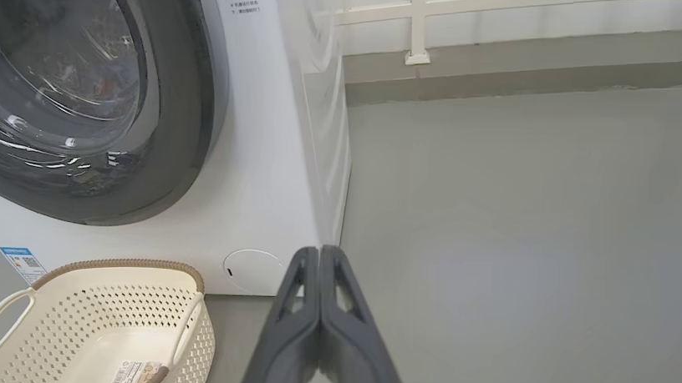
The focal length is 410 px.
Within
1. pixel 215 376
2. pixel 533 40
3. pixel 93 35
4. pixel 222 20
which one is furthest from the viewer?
pixel 533 40

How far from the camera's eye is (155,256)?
59.8cm

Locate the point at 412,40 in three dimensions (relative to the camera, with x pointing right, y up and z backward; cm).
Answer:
(19.1, 41.2, -113.8)

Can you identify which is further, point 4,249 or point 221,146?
point 4,249

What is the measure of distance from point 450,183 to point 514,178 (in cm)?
12.1

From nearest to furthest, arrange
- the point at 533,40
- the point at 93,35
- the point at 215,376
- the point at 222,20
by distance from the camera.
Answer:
1. the point at 222,20
2. the point at 93,35
3. the point at 215,376
4. the point at 533,40

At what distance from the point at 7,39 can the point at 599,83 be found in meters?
1.27

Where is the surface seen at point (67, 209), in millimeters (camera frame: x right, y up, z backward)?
(-359, -24, -505)

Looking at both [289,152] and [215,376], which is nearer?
[289,152]

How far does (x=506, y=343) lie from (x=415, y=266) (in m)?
0.17

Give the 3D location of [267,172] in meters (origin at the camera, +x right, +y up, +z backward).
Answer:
(-0.088, 0.023, -0.482)

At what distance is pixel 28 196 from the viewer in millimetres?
500

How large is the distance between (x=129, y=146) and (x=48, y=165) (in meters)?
0.13

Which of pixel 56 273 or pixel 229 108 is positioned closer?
pixel 229 108

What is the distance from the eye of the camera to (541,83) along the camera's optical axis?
44.43 inches

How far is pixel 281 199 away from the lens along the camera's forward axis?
1.662 ft

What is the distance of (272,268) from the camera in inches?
23.10

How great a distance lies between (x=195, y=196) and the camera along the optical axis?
51.7cm

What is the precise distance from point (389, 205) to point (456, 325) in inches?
10.91

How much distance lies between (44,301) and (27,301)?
0.02 meters

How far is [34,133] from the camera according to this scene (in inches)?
19.69

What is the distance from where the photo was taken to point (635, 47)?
113.7cm

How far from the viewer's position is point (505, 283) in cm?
63.2
